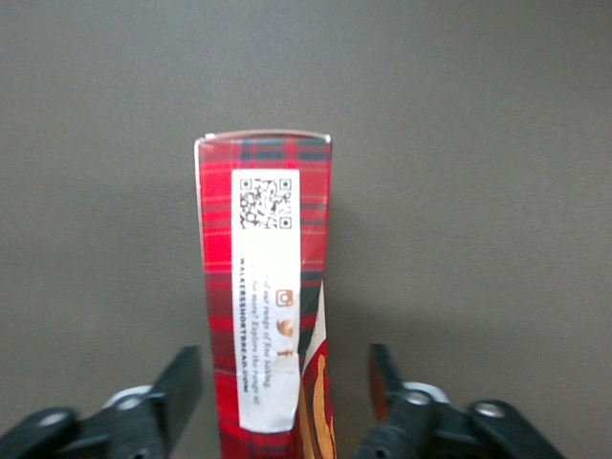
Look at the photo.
Relative to the camera, the spot at pixel (180,53) sits at a depth of 194 millimeters.
The range from the camera to the spot at pixel (545,372) is 202 millimeters.
The distance from the camera to the spot at pixel (2,253) is 190 millimeters.
The camera's distance to the spot at pixel (460,425) comes out to 102 millimeters.
Of the spot at pixel (299,216) and the spot at pixel (597,240), nearest the camera position is the spot at pixel (299,216).
As far as I can tell, the spot at pixel (486,20) is 202 millimeters from the camera.
As the crow flies, the spot at pixel (299,216) to the spot at pixel (460,425) is 73 millimeters.
A string stretched from the spot at pixel (597,240) to the spot at pixel (486,20) would measure 136 millimeters.
